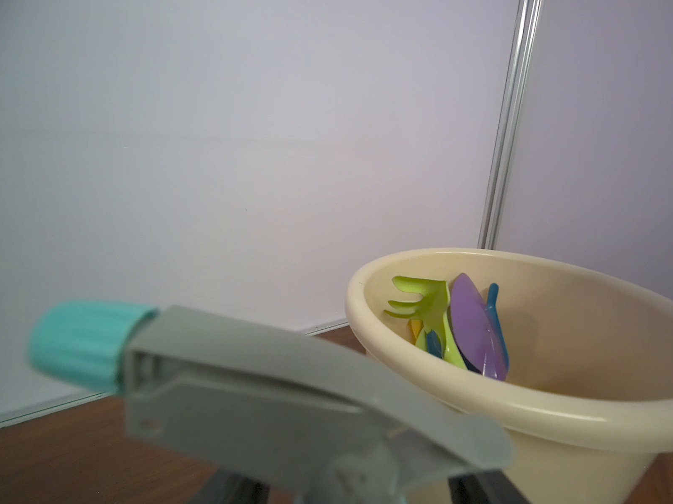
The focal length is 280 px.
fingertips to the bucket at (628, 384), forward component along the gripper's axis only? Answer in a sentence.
In the pointing direction, the distance still to close between the jaws and the bucket at (628, 384) is 7.8 centimetres.
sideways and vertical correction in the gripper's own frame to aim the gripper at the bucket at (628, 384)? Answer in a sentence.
Aligning the claw with the bucket at (628, 384) in the tool frame takes 18.9 centimetres right and 6.4 centimetres down.
